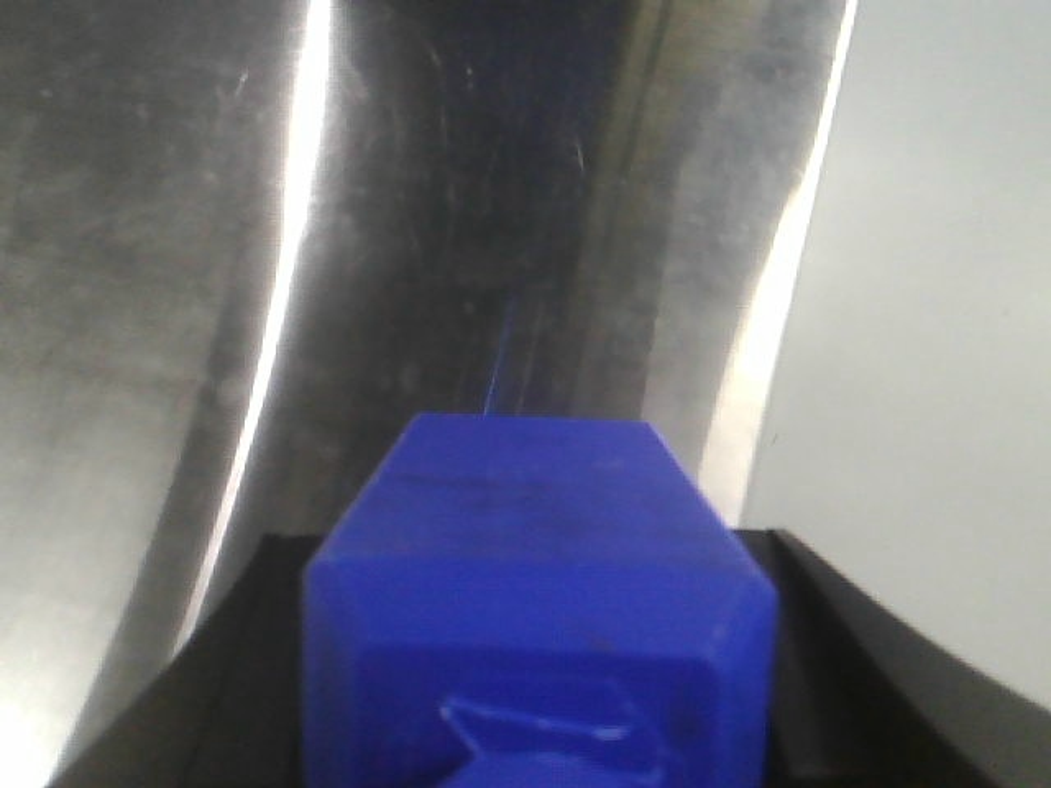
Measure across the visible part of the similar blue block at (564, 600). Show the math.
Actual span ≈ 4.1 cm
Opposite edges: (304, 600), (775, 600)
Span in the image = 775 − 304 = 471 px
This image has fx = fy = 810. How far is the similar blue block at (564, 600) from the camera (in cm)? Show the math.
Distance = focal length × actual span / span in the image = 810 × 4.1 / 471 = 7.1 cm
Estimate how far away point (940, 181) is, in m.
0.938
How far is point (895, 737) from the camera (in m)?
0.070
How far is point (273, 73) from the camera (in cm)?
21.8
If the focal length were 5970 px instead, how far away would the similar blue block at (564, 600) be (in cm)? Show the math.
Distance = focal length × actual span / span in the image = 5970 × 4.1 / 471 = 52.0 cm
